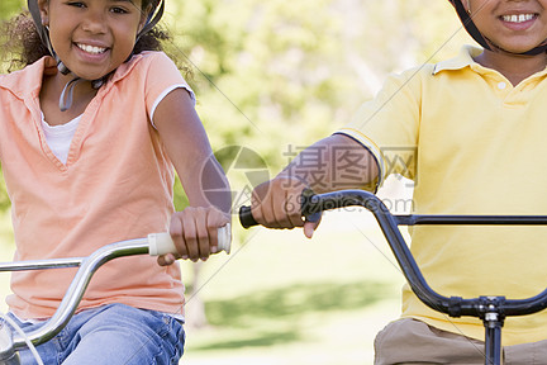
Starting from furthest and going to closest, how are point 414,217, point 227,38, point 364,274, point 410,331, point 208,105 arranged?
point 364,274
point 227,38
point 208,105
point 410,331
point 414,217

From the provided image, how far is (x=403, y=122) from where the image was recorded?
376cm

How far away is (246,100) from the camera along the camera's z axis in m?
24.7

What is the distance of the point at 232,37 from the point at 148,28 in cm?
2063

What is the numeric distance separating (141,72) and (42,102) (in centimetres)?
37

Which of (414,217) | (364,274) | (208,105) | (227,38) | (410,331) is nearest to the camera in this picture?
(414,217)

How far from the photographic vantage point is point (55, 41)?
407 centimetres

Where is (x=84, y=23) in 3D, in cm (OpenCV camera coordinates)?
(-59, -50, 403)

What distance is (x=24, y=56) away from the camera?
4.59 metres

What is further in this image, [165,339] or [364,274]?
[364,274]

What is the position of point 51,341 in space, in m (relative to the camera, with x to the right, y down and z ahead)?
(-0.66, 0.47, 3.79)

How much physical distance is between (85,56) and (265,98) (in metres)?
24.2

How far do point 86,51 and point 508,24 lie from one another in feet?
4.30

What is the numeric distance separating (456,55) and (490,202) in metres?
0.57

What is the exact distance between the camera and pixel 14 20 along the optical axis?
4.77 metres

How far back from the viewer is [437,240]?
3.67m

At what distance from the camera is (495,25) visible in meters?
3.80

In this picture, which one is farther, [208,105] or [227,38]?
[227,38]

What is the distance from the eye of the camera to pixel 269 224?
3.22 meters

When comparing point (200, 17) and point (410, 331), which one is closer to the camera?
point (410, 331)

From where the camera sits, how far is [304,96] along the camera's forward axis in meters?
29.4

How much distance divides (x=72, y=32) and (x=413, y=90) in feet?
3.58

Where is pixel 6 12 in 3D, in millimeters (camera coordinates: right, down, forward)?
(-3196, -2043, 15428)
